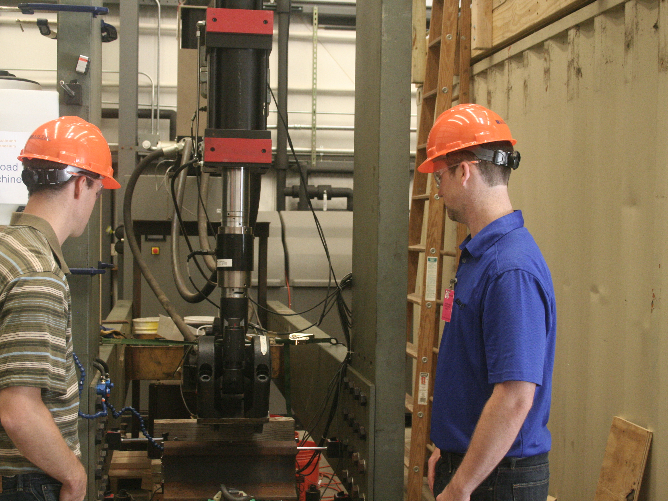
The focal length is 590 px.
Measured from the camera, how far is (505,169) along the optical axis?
1.41 metres

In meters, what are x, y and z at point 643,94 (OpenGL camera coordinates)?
(1.06, 0.54, -2.04)

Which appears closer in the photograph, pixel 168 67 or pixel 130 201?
pixel 130 201

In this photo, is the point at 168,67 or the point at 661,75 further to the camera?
the point at 168,67

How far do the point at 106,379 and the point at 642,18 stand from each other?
219 cm

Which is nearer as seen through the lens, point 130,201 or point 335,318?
point 130,201

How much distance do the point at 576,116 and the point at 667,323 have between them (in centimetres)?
94

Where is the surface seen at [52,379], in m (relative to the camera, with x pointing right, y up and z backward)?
(-0.54, -0.25, -1.11)

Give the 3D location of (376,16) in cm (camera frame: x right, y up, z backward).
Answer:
(14, 76, -190)

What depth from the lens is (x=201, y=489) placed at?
6.73ft

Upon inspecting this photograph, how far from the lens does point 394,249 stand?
1.89 m

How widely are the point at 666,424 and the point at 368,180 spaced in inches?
48.7

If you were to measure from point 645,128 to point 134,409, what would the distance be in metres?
2.00

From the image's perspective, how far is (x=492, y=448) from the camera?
1168 millimetres

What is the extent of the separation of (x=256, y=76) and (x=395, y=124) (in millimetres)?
479

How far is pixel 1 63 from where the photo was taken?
559cm

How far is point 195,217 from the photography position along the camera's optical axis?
141 inches

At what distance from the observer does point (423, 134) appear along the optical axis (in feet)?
10.1

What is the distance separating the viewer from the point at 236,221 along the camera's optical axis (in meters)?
1.93

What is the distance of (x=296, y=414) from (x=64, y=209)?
88.5 inches

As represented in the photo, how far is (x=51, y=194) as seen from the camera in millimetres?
1281

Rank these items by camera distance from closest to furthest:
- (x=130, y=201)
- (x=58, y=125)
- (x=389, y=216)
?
1. (x=58, y=125)
2. (x=389, y=216)
3. (x=130, y=201)

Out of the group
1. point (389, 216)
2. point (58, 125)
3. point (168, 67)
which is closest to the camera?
point (58, 125)
